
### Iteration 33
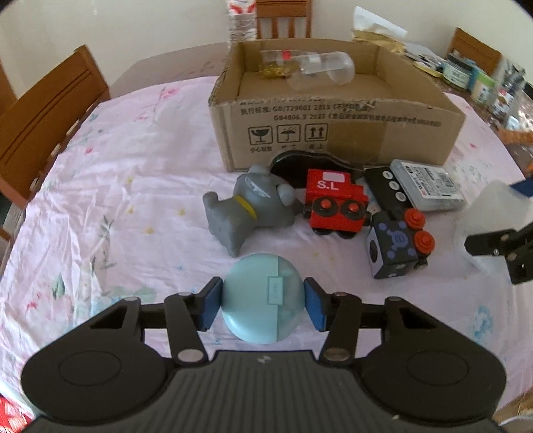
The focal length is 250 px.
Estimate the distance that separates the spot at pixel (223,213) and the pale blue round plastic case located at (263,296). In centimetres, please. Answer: 6.4 centimeters
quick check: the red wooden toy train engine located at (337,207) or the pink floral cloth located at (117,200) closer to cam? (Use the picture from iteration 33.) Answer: the red wooden toy train engine

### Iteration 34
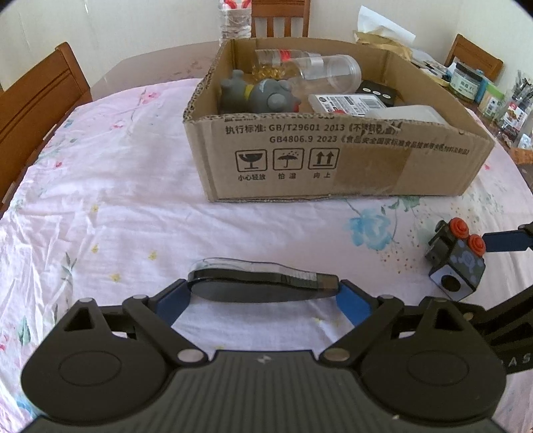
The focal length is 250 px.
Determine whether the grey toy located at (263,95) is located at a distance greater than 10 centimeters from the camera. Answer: yes
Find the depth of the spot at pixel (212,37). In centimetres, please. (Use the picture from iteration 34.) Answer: 94.4 centimeters
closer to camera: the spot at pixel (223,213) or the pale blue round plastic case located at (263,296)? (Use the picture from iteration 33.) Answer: the pale blue round plastic case located at (263,296)
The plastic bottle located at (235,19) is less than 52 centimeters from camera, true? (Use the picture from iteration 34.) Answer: yes
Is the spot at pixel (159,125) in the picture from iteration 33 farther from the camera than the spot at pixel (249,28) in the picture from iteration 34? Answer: no
